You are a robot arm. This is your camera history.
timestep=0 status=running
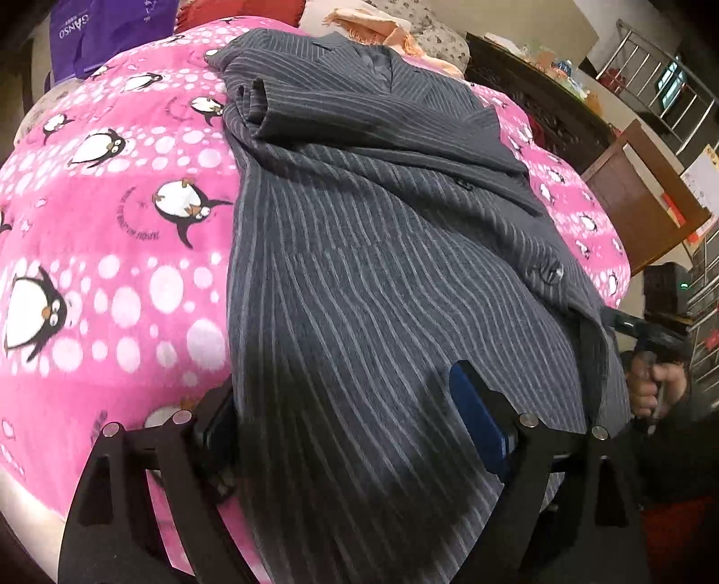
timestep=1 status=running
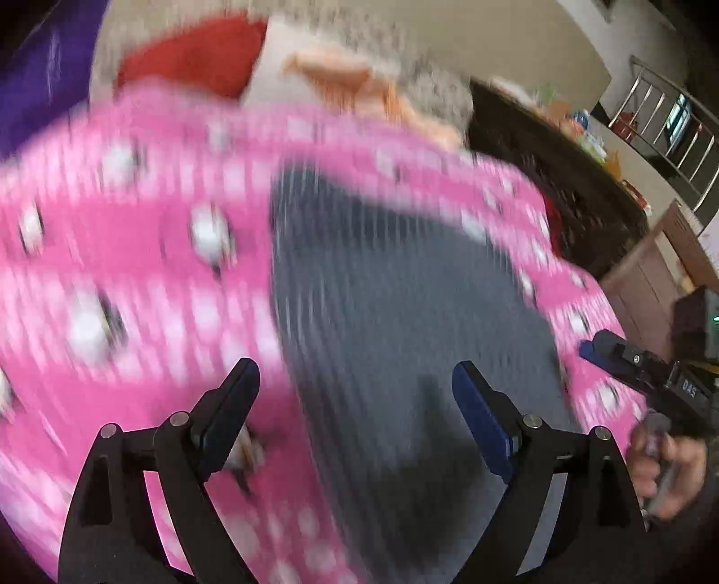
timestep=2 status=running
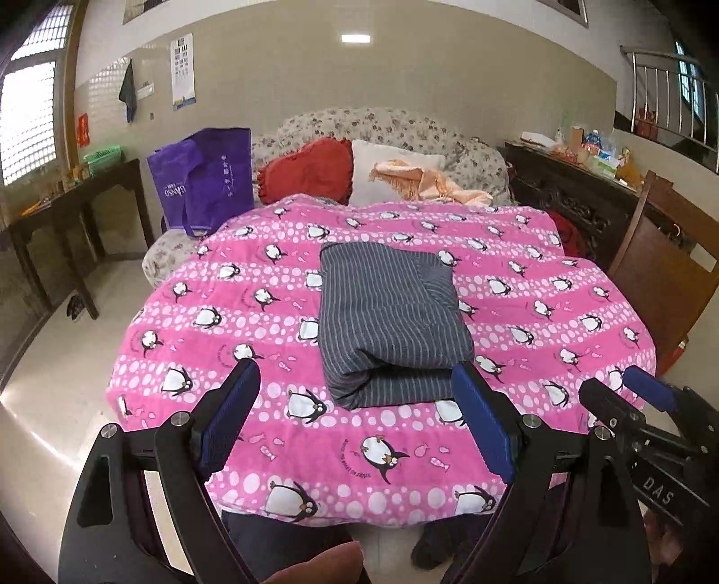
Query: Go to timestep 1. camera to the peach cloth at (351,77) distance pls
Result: 47.5 cm
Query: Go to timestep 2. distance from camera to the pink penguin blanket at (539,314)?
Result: 48.3 cm
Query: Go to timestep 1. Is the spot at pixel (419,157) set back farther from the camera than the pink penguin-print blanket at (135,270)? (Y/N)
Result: Y
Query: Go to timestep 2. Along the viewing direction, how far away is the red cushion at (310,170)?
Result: 103.8 cm
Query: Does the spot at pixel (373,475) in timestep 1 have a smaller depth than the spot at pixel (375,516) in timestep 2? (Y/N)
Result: Y
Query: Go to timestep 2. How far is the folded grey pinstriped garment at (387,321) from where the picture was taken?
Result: 34.4 cm
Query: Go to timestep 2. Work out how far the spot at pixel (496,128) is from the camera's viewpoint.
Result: 127.3 cm
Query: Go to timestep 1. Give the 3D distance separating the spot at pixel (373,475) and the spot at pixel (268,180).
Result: 23.1 cm
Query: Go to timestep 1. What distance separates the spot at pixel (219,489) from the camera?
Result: 10.6 cm
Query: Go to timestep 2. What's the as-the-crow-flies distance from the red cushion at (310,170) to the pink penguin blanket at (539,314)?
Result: 95.8 cm
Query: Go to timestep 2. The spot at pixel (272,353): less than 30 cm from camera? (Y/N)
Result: N
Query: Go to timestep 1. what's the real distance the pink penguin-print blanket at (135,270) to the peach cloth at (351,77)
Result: 58.2 cm
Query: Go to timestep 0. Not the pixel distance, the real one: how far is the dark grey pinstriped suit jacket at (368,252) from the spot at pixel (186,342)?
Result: 10.7 cm
